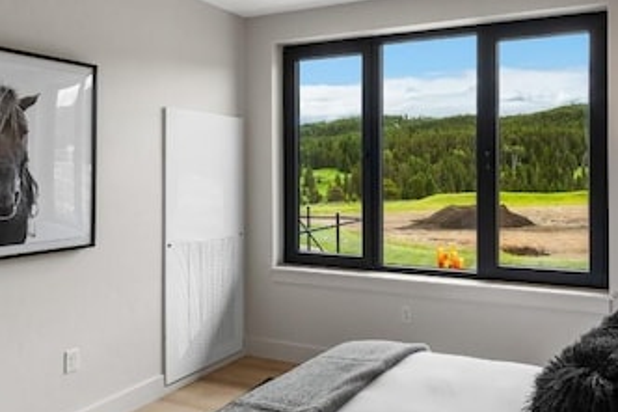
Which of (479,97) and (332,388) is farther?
(479,97)

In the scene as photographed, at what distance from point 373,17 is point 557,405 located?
3.06 meters

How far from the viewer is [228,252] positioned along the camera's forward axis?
4174 millimetres

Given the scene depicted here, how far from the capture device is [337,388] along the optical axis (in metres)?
2.02

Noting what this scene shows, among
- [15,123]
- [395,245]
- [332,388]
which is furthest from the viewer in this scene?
[395,245]

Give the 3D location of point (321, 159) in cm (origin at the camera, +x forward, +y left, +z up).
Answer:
(420, -10, 35)

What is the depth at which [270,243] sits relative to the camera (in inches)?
168

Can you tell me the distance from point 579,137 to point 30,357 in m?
3.16

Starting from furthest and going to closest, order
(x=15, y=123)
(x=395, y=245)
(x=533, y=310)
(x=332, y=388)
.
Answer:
1. (x=395, y=245)
2. (x=533, y=310)
3. (x=15, y=123)
4. (x=332, y=388)

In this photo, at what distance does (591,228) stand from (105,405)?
2925mm

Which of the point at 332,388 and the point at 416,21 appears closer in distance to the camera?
the point at 332,388

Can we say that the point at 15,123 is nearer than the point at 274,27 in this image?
Yes

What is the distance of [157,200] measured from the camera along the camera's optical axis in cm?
361

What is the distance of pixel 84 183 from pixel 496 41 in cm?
254

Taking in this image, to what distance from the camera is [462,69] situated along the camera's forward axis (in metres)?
3.63

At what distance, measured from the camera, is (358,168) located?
4035 mm

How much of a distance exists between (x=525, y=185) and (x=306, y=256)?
1.68m

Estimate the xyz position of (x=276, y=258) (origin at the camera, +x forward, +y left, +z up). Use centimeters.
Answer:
(430, 22, -38)

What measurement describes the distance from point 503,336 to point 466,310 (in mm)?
269

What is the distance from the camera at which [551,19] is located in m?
3.28

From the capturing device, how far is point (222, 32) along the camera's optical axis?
4055 millimetres

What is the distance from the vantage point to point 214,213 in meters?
4.03

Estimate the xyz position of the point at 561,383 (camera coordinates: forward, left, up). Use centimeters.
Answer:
(122, -56, -39)
